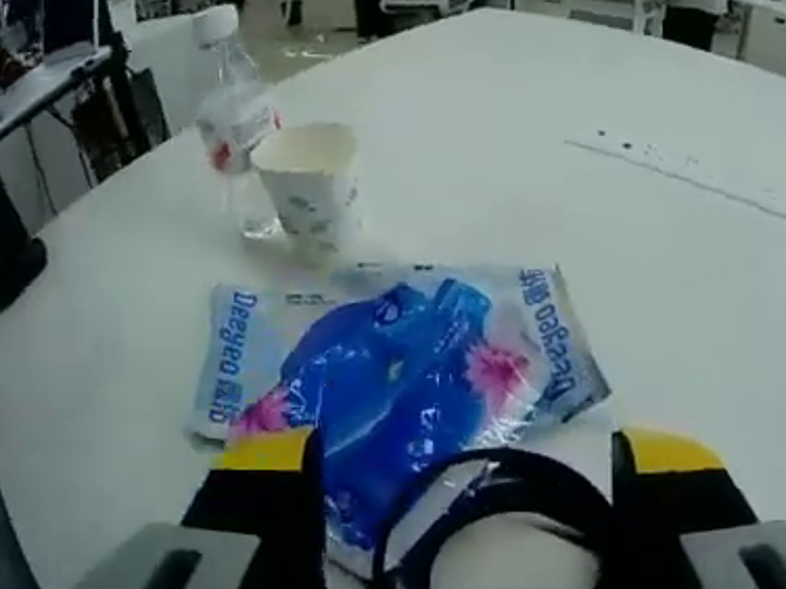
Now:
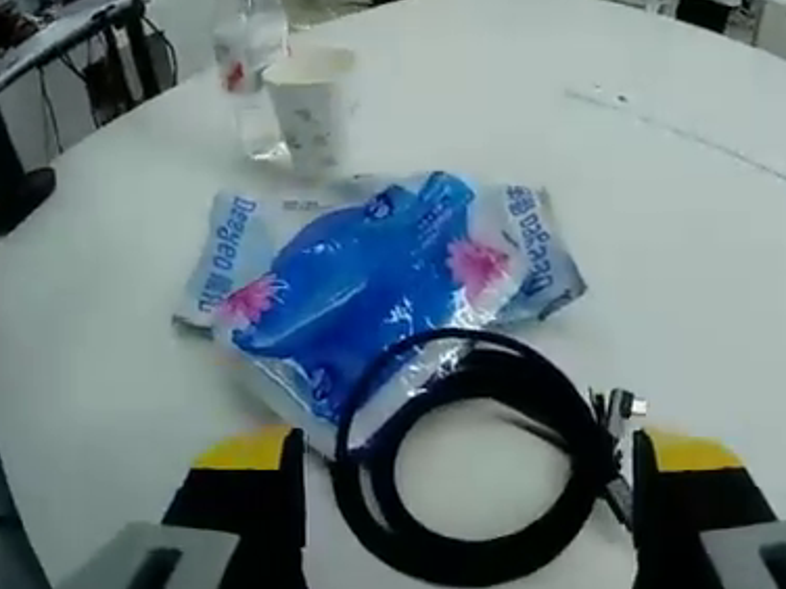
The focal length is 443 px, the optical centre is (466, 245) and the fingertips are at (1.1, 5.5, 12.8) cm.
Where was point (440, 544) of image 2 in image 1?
out of view
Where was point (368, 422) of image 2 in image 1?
[402, 543]
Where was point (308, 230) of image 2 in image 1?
[315, 330]
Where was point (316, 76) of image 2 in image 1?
[309, 162]
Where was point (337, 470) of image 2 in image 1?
[373, 587]
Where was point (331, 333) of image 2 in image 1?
[355, 461]
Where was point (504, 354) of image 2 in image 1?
[531, 466]
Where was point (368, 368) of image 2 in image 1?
[397, 493]
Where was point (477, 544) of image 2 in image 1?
out of view
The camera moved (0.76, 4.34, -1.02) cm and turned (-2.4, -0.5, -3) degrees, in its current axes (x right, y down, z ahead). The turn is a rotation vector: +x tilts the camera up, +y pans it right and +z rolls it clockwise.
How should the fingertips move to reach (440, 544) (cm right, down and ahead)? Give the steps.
Match in image 1: out of view, so can't triangulate
Depth ≈ 13.5 cm
Right of the camera ≈ -1.0 cm
Down from the camera ≈ 11.0 cm
Offset = (right, down, depth) - fingertips = (-1.0, 11.0, 13.5) - (1.1, 5.5, 12.8) = (-2.1, 5.5, 0.7) cm
Between the fingers? no
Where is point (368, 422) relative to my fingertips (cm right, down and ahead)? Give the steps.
Match in image 1: (402, 543)
Lens distortion: too large to triangulate
Depth ≈ 16.1 cm
Right of the camera ≈ -3.8 cm
Down from the camera ≈ 7.0 cm
Offset = (right, down, depth) - fingertips = (-3.8, 7.0, 16.1) - (1.1, 5.5, 12.8) = (-4.9, 1.5, 3.3) cm
Between the fingers? no
